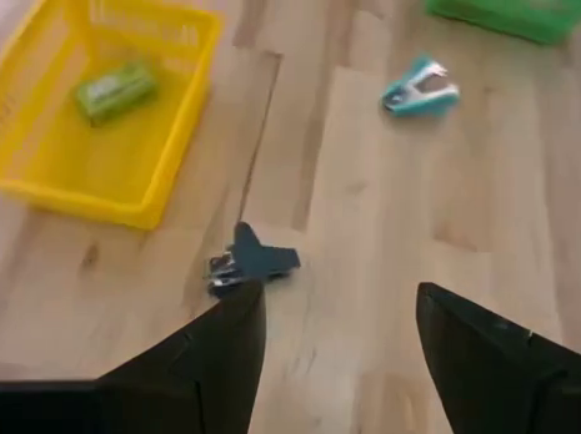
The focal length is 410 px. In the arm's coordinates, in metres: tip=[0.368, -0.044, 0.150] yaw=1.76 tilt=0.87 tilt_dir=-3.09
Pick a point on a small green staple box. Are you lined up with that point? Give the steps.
Small green staple box: at (111, 94)
Spot straight below the gripper: (283, 381)
Offset right in the image ≈ -0.133 m
Offset up in the image ≈ 0.187 m
Image right, in the arm's axes = (cos(yaw), sin(yaw)) = (cos(1.76), sin(1.76)) = (-0.188, 0.982)
Image up, in the arm's axes = (-sin(yaw), cos(yaw)) = (-0.982, -0.188)
Move = offset right × image right + offset up × image up = -0.133 × (-0.188, 0.982) + 0.187 × (-0.982, -0.188) = (-0.159, -0.166) m
New position = tip + move = (0.368, -0.044) + (-0.159, -0.166) = (0.209, -0.210) m
Distance to move = √((-0.159)² + (-0.166)²) = 0.230 m
Lined up (within 0.02 m)? 0.230 ≥ 0.02, so no
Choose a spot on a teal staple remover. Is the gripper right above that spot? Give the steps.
Teal staple remover: at (422, 94)
Spot straight below the gripper: (283, 381)
Offset right in the image ≈ 0.100 m
Offset up in the image ≈ 0.215 m
Image right, in the arm's axes = (cos(yaw), sin(yaw)) = (cos(1.76), sin(1.76)) = (-0.188, 0.982)
Image up, in the arm's axes = (-sin(yaw), cos(yaw)) = (-0.982, -0.188)
Move = offset right × image right + offset up × image up = 0.100 × (-0.188, 0.982) + 0.215 × (-0.982, -0.188) = (-0.230, 0.058) m
New position = tip + move = (0.368, -0.044) + (-0.230, 0.058) = (0.138, 0.014) m
Distance to move = √((-0.230)² + 0.058²) = 0.237 m
Lined up (within 0.02 m)? 0.237 ≥ 0.02, so no
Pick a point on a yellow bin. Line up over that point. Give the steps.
Yellow bin: at (18, 144)
Spot straight below the gripper: (283, 381)
Offset right in the image ≈ -0.175 m
Offset up in the image ≈ 0.130 m
Image right, in the arm's axes = (cos(yaw), sin(yaw)) = (cos(1.76), sin(1.76)) = (-0.188, 0.982)
Image up, in the arm's axes = (-sin(yaw), cos(yaw)) = (-0.982, -0.188)
Move = offset right × image right + offset up × image up = -0.175 × (-0.188, 0.982) + 0.130 × (-0.982, -0.188) = (-0.095, -0.196) m
New position = tip + move = (0.368, -0.044) + (-0.095, -0.196) = (0.273, -0.240) m
Distance to move = √((-0.095)² + (-0.196)²) = 0.218 m
Already lined up (within 0.02 m)? 0.218 ≥ 0.02, so no
